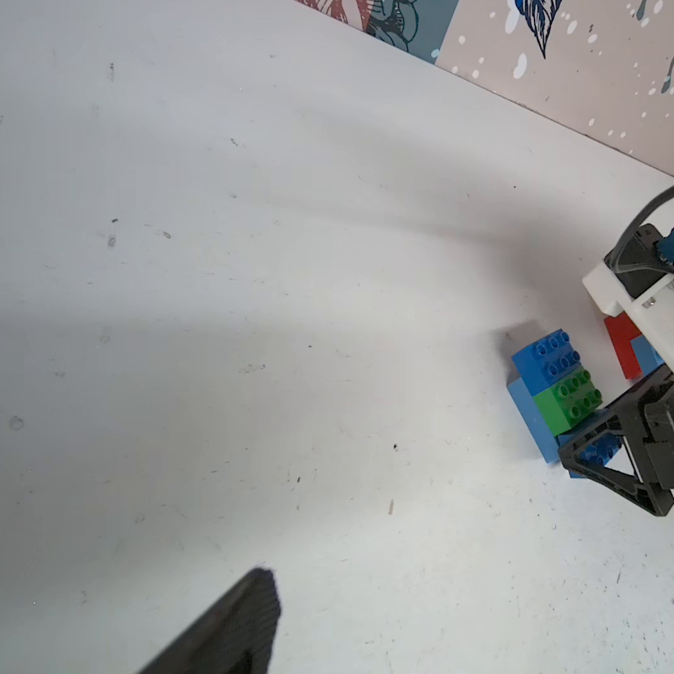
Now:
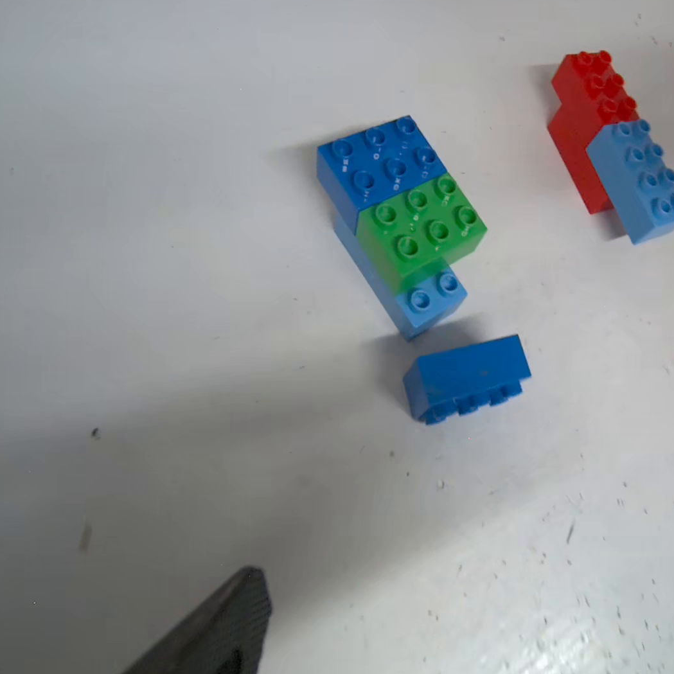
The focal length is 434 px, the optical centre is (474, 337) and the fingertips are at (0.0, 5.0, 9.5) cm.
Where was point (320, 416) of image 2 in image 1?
[496, 465]
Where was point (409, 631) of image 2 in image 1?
[540, 613]
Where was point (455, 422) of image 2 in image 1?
[562, 486]
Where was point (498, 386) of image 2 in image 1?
[604, 451]
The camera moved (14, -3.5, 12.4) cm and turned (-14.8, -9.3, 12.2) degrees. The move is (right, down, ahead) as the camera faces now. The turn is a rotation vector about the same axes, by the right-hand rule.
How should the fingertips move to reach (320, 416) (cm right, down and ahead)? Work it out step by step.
Same point in image 1: (496, 465)
Lens distortion: small
With the camera's turn undone = (496, 465) rotated by (14.8, 9.3, -12.2) degrees = (580, 337)
Shift in x = 580 - 320 = 260 px
Pixels from centre = 580 - 474 = 106 px
Depth = (focal length * move right - pixels from centre * move ahead) / shift = (434 * 14 - 106 * 12.4) / 260 = (6076 - 1314.4) / 260 = 4761.6 / 260 = 18.3 cm
Right of the camera ~ -6.5 cm
Down from the camera ~ 3.1 cm
Offset = (right, down, depth) - fingertips = (-6.5, 3.1, 18.3) - (0.0, 5.0, 9.5) = (-6.5, -1.9, 8.8) cm
Would the fingertips close on that exact spot? no
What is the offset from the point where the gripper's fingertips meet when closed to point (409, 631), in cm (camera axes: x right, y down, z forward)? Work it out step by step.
Same point in image 1: (540, 613)
Lens distortion: small
With the camera's turn undone = (540, 613) rotated by (14.8, 9.3, -12.2) degrees = (645, 459)
Shift in x = 645 - 409 = 236 px
Pixels from centre = 645 - 474 = 171 px
Depth = (focal length * move right - pixels from centre * move ahead) / shift = (434 * 14 - 171 * 12.4) / 236 = (6076 - 2120.4) / 236 = 3955.6 / 236 = 16.8 cm
Right of the camera ~ -2.5 cm
Down from the camera ~ 10.7 cm
Offset = (right, down, depth) - fingertips = (-2.5, 10.7, 16.8) - (0.0, 5.0, 9.5) = (-2.5, 5.7, 7.3) cm
Would the fingertips close on that exact spot? no
